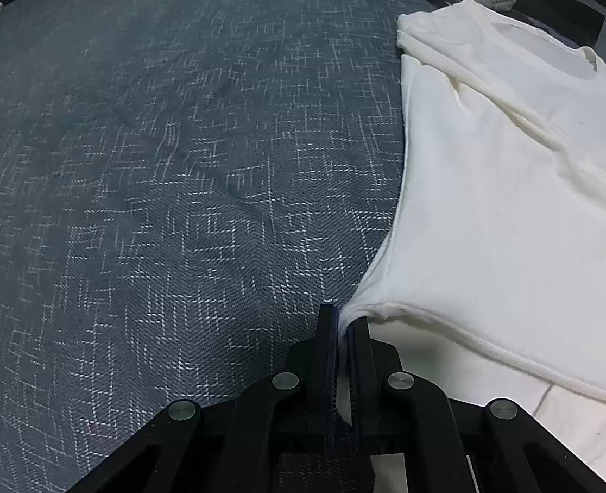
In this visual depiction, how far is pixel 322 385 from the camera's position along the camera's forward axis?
0.262 feet

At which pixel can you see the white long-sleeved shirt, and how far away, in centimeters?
(528, 192), 14.0 centimeters

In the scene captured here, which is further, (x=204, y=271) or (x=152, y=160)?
(x=152, y=160)

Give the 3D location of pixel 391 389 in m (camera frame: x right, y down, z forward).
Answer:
(0.021, 0.035, 0.075)

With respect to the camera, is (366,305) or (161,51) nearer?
(366,305)

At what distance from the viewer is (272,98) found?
182 millimetres

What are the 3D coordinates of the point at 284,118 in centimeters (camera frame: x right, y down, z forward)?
(-1.1, -6.9, 17.3)

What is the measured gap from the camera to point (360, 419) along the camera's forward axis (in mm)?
70

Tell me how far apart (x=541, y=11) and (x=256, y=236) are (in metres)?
0.492

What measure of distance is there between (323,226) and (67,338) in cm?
12.7

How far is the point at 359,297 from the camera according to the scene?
12.1 cm

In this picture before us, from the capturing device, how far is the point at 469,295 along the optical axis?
0.385 feet

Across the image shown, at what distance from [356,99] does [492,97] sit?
85mm

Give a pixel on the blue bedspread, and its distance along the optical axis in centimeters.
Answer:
(148, 154), 16.3 centimeters

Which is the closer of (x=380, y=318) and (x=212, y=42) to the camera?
(x=380, y=318)

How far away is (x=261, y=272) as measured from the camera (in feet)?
0.436

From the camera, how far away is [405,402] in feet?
0.232

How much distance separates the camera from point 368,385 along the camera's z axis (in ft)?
0.264

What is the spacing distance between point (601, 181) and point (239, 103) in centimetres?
23.3
